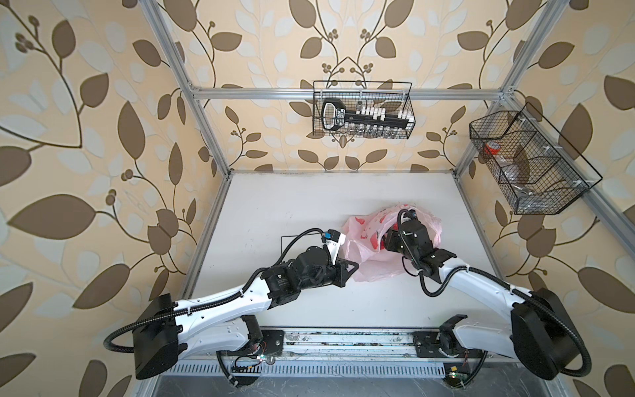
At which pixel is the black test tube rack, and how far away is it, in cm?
(365, 120), 86.6 cm
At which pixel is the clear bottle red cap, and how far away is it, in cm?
(518, 177), 81.3 cm
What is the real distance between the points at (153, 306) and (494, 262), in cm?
112.1
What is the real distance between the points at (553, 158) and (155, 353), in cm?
104.9
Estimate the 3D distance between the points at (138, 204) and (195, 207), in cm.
31.4
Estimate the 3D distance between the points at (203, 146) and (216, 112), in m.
0.166
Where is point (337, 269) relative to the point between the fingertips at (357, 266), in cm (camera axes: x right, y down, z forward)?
-6.4, -1.8, -8.4
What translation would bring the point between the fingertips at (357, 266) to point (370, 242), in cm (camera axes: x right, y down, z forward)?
5.9, -5.3, 10.9
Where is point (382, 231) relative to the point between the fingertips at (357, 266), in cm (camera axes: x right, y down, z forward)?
8.7, -9.7, 6.3
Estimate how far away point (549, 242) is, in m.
0.743
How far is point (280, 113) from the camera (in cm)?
102.2
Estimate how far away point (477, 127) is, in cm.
87.7
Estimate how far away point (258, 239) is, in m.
0.995
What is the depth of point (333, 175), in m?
1.234
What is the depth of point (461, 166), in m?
1.208
